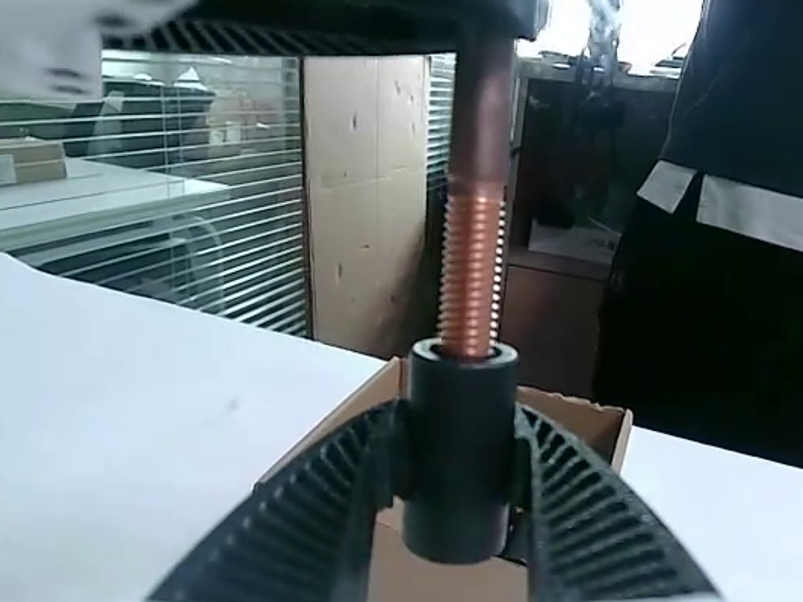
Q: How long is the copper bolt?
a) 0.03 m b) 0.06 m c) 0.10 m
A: b
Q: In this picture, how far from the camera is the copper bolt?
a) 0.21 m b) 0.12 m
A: b
